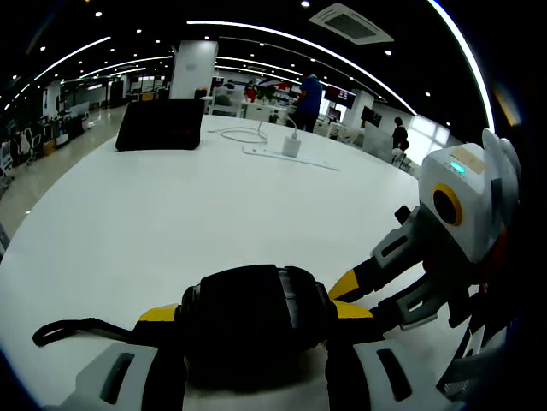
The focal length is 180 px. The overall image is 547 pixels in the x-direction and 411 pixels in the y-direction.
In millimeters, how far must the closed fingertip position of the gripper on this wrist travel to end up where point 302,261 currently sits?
94

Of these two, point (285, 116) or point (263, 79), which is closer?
point (285, 116)

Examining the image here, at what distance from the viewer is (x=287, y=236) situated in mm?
227

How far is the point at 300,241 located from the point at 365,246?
0.374ft

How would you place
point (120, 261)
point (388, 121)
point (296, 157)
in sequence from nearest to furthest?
point (120, 261), point (296, 157), point (388, 121)

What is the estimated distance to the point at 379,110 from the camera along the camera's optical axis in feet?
15.764

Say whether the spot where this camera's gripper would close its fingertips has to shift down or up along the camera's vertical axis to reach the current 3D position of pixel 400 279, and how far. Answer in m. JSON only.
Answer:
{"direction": "down", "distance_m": 0.035}

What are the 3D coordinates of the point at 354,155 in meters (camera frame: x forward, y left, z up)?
(0.822, -0.472, 0.317)

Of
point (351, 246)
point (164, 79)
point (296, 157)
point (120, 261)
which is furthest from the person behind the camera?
point (164, 79)

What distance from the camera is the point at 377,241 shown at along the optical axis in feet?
0.872

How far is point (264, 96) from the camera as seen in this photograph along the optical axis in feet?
10.236

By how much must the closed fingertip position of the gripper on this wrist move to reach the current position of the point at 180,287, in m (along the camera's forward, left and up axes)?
(0.028, 0.077, -0.005)

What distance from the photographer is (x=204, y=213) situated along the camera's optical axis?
22.7 cm

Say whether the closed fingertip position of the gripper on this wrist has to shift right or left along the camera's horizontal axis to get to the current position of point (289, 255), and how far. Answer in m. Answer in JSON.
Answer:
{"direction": "right", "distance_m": 0.026}

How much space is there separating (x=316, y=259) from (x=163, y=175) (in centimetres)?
27.4

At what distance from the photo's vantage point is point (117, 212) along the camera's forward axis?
186 millimetres

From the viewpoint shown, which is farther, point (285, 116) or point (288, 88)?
point (288, 88)

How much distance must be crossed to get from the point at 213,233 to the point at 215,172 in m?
0.157

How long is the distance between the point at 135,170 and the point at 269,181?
0.259 m

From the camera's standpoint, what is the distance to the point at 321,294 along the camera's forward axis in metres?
0.084

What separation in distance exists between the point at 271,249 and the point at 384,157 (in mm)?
1691

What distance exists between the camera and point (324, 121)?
10.408 ft

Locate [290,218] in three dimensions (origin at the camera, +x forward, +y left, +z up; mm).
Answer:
(258, -38, -3)

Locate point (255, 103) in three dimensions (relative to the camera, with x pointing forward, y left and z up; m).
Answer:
(2.830, 0.145, 2.046)

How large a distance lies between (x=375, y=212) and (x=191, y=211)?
36.5 cm

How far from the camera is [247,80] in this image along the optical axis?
4794mm

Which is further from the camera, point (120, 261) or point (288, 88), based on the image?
point (288, 88)
